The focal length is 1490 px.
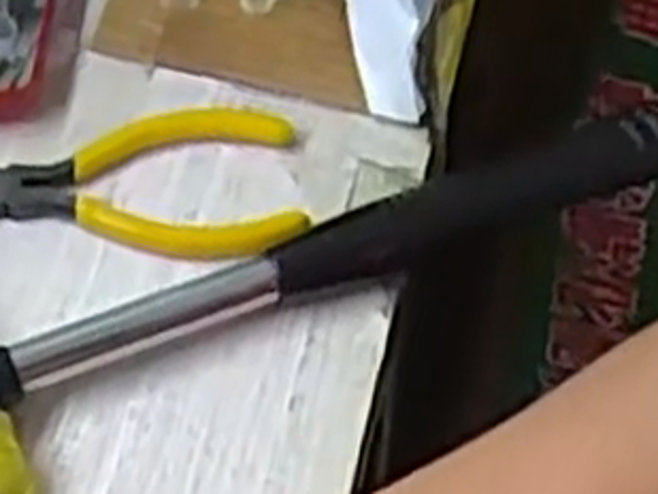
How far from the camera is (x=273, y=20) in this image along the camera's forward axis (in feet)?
1.537

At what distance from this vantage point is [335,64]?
458mm

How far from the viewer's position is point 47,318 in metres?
0.406

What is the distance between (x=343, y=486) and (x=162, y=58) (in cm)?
15.0

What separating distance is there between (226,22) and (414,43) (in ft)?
0.208

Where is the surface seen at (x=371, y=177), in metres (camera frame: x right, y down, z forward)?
(0.012, -0.020, 0.437)

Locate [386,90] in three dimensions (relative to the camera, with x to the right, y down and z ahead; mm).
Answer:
(17, -47, 446)

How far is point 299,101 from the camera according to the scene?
447 mm

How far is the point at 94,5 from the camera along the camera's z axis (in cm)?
46.5

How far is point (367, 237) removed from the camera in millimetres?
408

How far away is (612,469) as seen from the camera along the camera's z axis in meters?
0.312

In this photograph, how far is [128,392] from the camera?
38.4 centimetres

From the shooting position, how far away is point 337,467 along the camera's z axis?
382 mm

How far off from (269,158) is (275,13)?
0.059 m

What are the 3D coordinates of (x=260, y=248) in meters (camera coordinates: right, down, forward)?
(-0.019, 0.000, 0.418)
